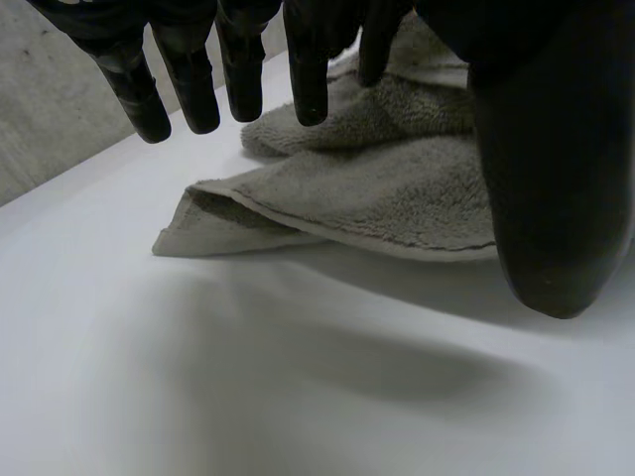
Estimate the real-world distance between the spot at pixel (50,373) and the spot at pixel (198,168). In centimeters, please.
26.1 cm
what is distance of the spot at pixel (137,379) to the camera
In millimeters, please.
205 mm
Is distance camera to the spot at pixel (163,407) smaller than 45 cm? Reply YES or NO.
YES
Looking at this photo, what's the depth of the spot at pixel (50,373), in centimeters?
22.5 cm
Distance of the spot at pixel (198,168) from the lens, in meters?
0.431 m
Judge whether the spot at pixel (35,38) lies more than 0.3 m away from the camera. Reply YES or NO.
YES
